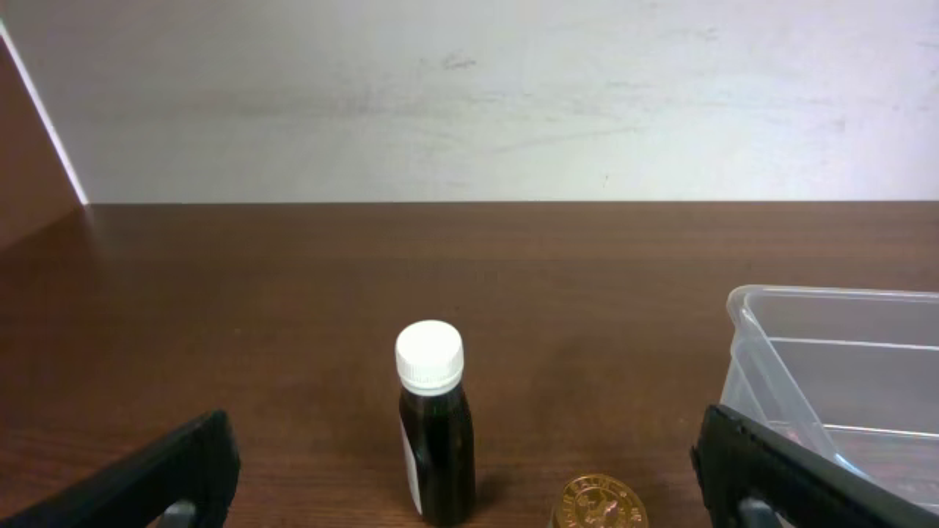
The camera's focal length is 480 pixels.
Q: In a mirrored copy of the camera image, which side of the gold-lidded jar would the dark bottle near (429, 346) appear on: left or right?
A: right
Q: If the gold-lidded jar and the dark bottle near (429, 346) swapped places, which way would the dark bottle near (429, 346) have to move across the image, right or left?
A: right
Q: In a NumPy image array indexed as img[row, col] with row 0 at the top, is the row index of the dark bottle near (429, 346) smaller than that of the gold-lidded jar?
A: yes
